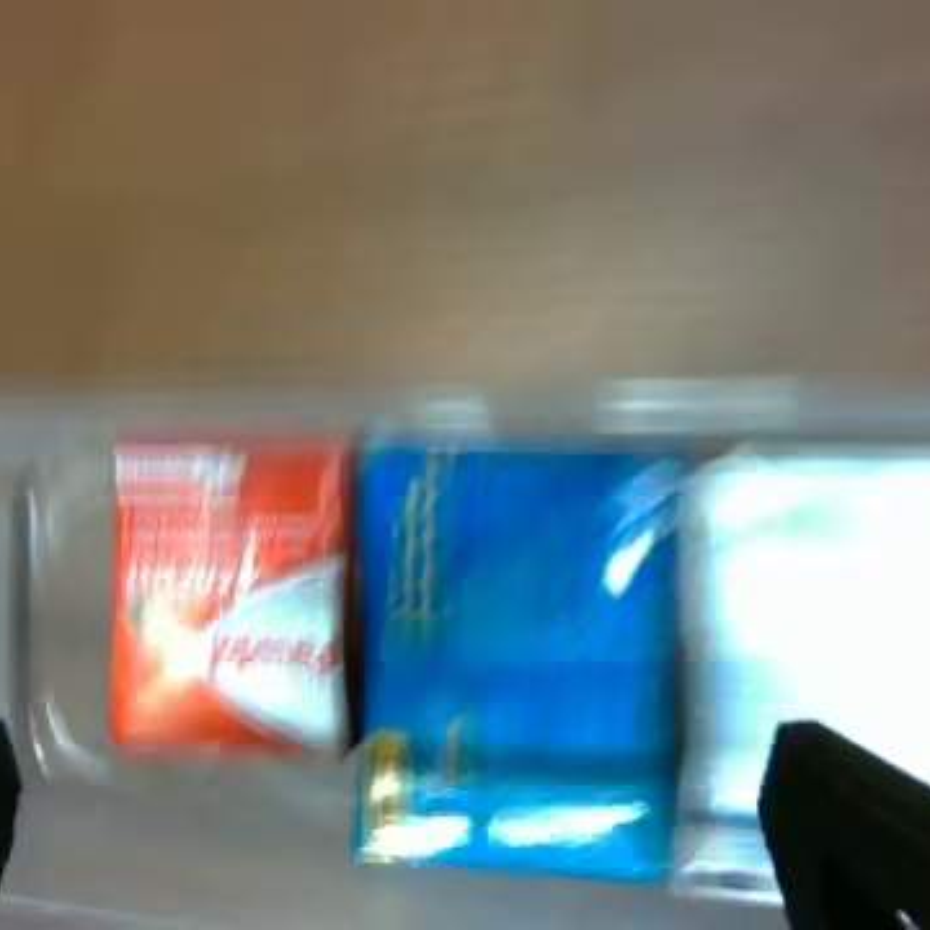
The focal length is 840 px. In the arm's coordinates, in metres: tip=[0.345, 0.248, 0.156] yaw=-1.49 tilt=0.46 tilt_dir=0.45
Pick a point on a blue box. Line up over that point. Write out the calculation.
Blue box: pixel (520, 541)
Spot straight below the gripper: (468, 592)
Offset right in the picture ≈ 0.014 m
Offset up in the picture ≈ 0.015 m
Picture right, in the arm's axes = (cos(yaw), sin(yaw)) = (cos(-1.49), sin(-1.49)) = (0.081, -0.997)
Picture up, in the arm's axes = (-sin(yaw), cos(yaw)) = (0.997, 0.081)
Move = offset right * picture right + offset up * picture up = 0.014 * (0.081, -0.997) + 0.015 * (0.997, 0.081) = (0.016, -0.013) m
Goal = tip + move = (0.345, 0.248) + (0.016, -0.013) = (0.361, 0.235) m
Distance to move = sqrt(0.016^2 + (-0.013)^2) = 0.021 m
Lined up to begin with (within 0.02 m)? 0.021 >= 0.02, so no
